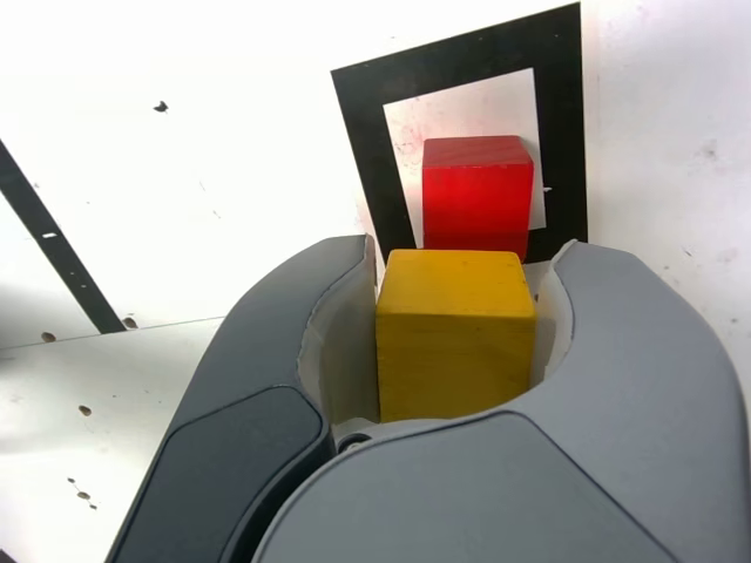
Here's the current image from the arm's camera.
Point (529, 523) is 17.4 cm above the work surface.
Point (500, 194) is 3.9 cm above the work surface.
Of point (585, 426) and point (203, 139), point (585, 426) is higher.
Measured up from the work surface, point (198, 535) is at 17.6 cm.
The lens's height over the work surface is 20.4 cm.
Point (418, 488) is 17.0 cm above the work surface.
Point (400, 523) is 17.5 cm above the work surface.
